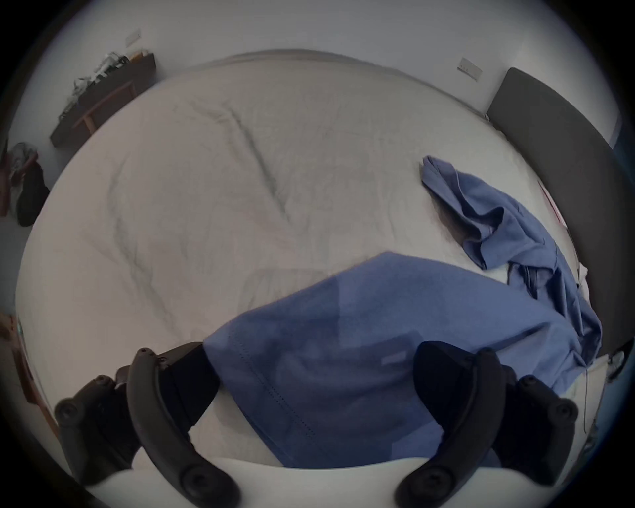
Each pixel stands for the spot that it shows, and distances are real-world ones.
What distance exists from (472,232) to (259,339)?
8.01 inches

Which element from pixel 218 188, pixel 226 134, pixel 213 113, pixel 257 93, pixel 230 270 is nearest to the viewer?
pixel 230 270

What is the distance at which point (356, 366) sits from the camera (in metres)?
0.110

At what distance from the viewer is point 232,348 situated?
0.104 meters

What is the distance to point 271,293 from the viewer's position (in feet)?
0.336

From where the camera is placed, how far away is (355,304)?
12.8 cm

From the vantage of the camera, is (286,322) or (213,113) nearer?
(286,322)

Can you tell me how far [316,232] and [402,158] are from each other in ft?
0.471

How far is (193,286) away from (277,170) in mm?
111

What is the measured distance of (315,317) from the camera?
0.122 m

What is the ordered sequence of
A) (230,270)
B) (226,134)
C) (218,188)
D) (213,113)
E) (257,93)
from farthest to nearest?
(257,93) → (213,113) → (226,134) → (218,188) → (230,270)

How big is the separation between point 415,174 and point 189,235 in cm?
21.3

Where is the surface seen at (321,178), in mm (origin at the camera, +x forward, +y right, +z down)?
(146, 4, -63)

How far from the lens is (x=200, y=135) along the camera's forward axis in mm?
169

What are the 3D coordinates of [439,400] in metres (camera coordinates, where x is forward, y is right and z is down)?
(0.064, 0.063, 0.076)

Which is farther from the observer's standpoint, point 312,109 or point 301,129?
point 312,109

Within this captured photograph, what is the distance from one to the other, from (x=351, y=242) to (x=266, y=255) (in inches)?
2.19

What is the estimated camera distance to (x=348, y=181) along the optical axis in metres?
0.149

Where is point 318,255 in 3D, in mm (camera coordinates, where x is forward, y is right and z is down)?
(116, 1, 0)

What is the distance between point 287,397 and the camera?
0.313ft

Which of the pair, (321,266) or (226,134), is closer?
(321,266)

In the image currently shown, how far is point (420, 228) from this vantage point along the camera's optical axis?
136 mm

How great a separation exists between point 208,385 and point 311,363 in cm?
6.6
